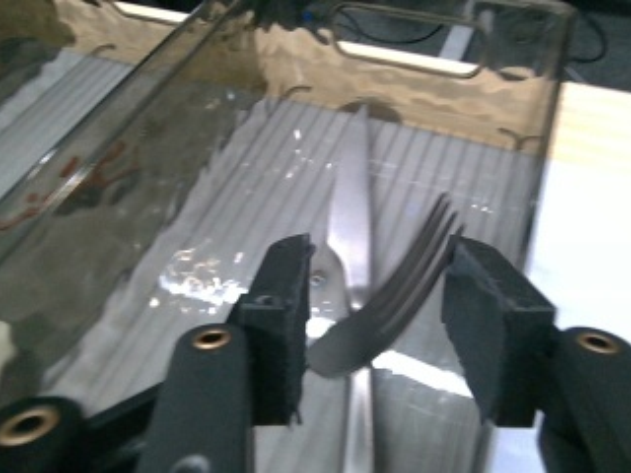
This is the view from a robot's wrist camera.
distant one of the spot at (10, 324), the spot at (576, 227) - the spot at (576, 227)
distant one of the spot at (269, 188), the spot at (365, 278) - the spot at (269, 188)
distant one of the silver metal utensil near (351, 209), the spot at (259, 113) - the spot at (259, 113)
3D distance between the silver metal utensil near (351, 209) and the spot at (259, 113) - 8.8 centimetres
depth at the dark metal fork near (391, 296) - 19.5 centimetres
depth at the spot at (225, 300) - 20.5 centimetres
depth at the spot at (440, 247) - 20.7 centimetres
